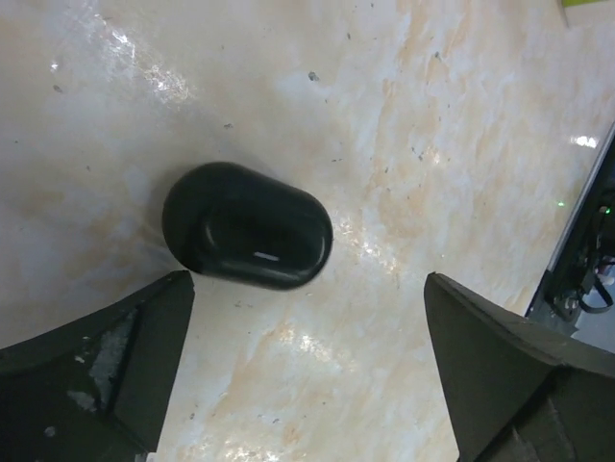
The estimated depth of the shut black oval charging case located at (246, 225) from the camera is 5 in.
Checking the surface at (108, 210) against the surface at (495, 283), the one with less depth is the surface at (108, 210).
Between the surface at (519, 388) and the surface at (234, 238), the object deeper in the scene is the surface at (234, 238).
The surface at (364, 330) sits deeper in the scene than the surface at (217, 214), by 4 in.
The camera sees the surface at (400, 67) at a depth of 8 in.
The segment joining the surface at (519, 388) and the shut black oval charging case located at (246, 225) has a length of 3 in.
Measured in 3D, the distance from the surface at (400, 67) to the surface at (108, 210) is 6 in.
